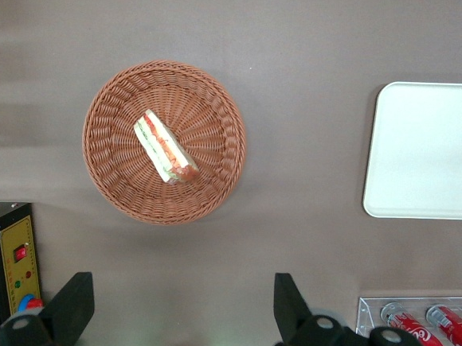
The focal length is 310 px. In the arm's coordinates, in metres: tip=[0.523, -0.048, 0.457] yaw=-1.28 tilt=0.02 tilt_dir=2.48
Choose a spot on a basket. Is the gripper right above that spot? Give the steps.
Basket: pixel (219, 111)
Going straight down, the gripper lands at: (205, 165)
Error right in the picture ≈ 0.027 m
Error up in the picture ≈ 0.101 m
Picture right, in the arm's axes = (cos(yaw), sin(yaw)) = (cos(-1.28), sin(-1.28)) = (0.287, -0.958)
Picture up, in the arm's axes = (-sin(yaw), cos(yaw)) = (0.958, 0.287)
Move = error right · picture right + error up · picture up = 0.027 · (0.287, -0.958) + 0.101 · (0.958, 0.287) = (0.105, 0.003) m
Goal = tip + move = (0.523, -0.048) + (0.105, 0.003) = (0.628, -0.045) m
Length of the move = √(0.105² + 0.003²) = 0.105 m
Lined up (within 0.02 m)? 0.105 ≥ 0.02, so no
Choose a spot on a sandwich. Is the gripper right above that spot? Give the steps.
Sandwich: pixel (163, 146)
Going straight down, the gripper lands at: (205, 165)
Error right in the picture ≈ -0.067 m
Error up in the picture ≈ 0.043 m
Picture right, in the arm's axes = (cos(yaw), sin(yaw)) = (cos(-1.28), sin(-1.28)) = (0.287, -0.958)
Picture up, in the arm's axes = (-sin(yaw), cos(yaw)) = (0.958, 0.287)
Move = error right · picture right + error up · picture up = -0.067 · (0.287, -0.958) + 0.043 · (0.958, 0.287) = (0.022, 0.077) m
Goal = tip + move = (0.523, -0.048) + (0.022, 0.077) = (0.545, 0.029) m
Length of the move = √(0.022² + 0.077²) = 0.080 m
Lined up (within 0.02 m)? 0.080 ≥ 0.02, so no
